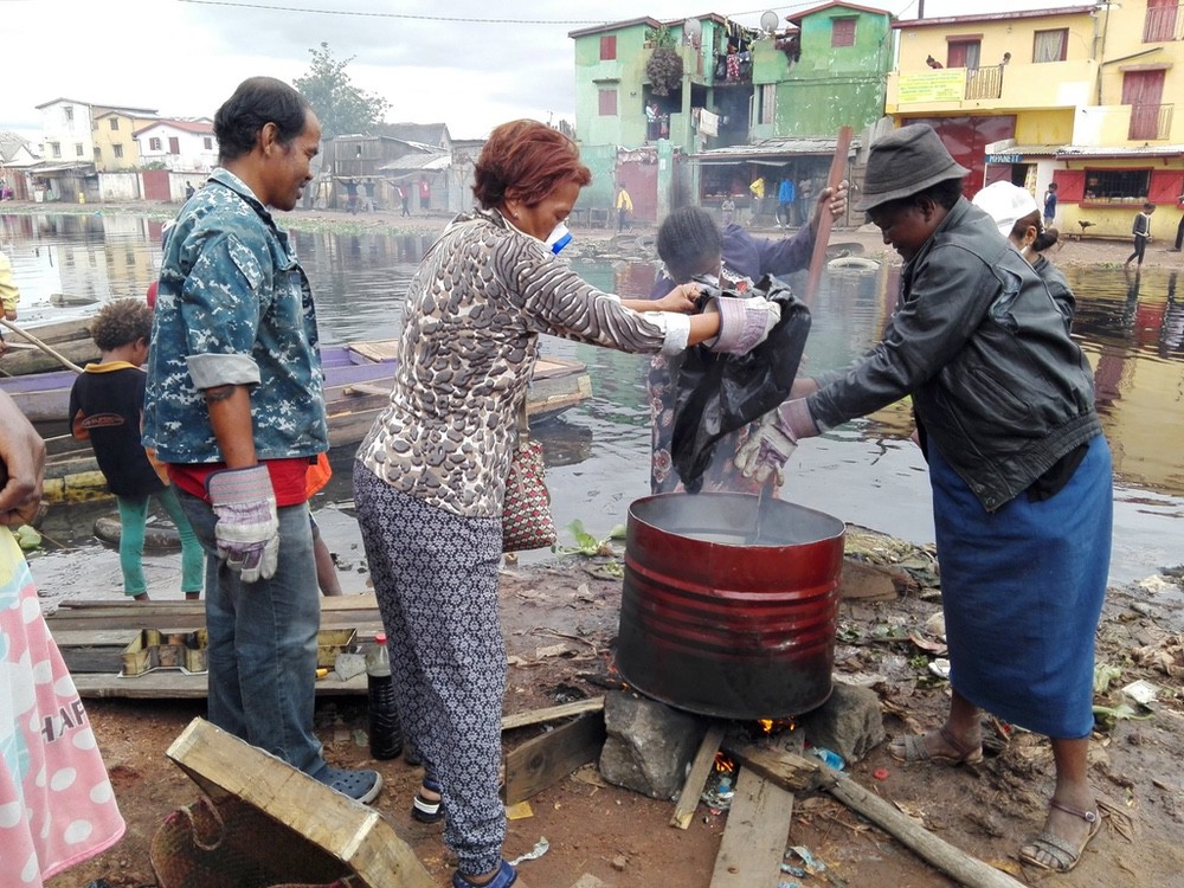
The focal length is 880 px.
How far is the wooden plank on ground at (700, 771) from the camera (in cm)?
315.4
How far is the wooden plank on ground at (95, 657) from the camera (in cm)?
385.7
